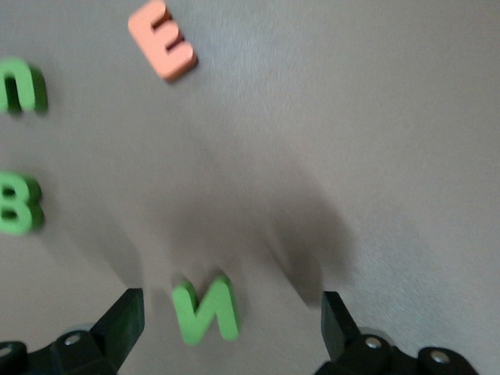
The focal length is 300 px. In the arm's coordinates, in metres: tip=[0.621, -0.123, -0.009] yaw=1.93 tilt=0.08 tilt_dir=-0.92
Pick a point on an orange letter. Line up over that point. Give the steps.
Orange letter: pixel (157, 34)
Spot straight below the gripper: (233, 305)
Gap right in the picture: about -0.030 m
Gap up in the picture: about 0.138 m
Picture right, in the arm's axes = (cos(yaw), sin(yaw)) = (cos(1.93), sin(1.93)) = (-0.352, 0.936)
Picture up, in the arm's axes = (-sin(yaw), cos(yaw)) = (-0.936, -0.352)
Move = gap right * picture right + gap up * picture up = -0.030 * (-0.352, 0.936) + 0.138 * (-0.936, -0.352) = (-0.119, -0.077) m
Target = tip + move = (0.621, -0.123) + (-0.119, -0.077) = (0.502, -0.200) m
Length of the move = sqrt((-0.119)^2 + (-0.077)^2) = 0.142 m
Already lined up (within 0.02 m)? 0.142 >= 0.02, so no
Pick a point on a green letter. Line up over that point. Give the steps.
Green letter: pixel (217, 305)
Spot straight below the gripper: (233, 305)
Gap right in the picture: about -0.006 m
Gap up in the picture: about 0.006 m
Picture right, in the arm's axes = (cos(yaw), sin(yaw)) = (cos(1.93), sin(1.93)) = (-0.352, 0.936)
Picture up, in the arm's axes = (-sin(yaw), cos(yaw)) = (-0.936, -0.352)
Move = gap right * picture right + gap up * picture up = -0.006 * (-0.352, 0.936) + 0.006 * (-0.936, -0.352) = (-0.004, -0.008) m
Target = tip + move = (0.621, -0.123) + (-0.004, -0.008) = (0.617, -0.131) m
Length of the move = sqrt((-0.004)^2 + (-0.008)^2) = 0.009 m
Already lined up (within 0.02 m)? 0.009 < 0.02, so yes
